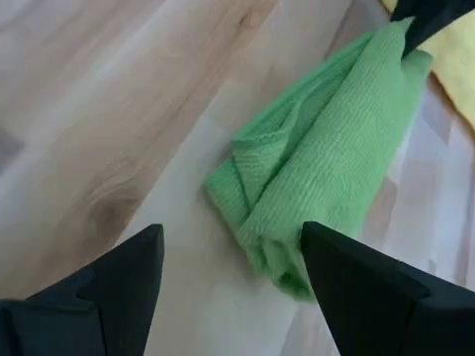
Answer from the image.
1. Considering only the image, should the yellow towel at pixel (472, 45) be slid left or right to align with the gripper?
Left
2. To get to the yellow towel at pixel (472, 45) in this view, which way must the green towel at pixel (301, 174) slide, left or right?
Right
3. If you start at the yellow towel at pixel (472, 45) and move toward the green towel at pixel (301, 174) in the picture, do you go down or up?
Down
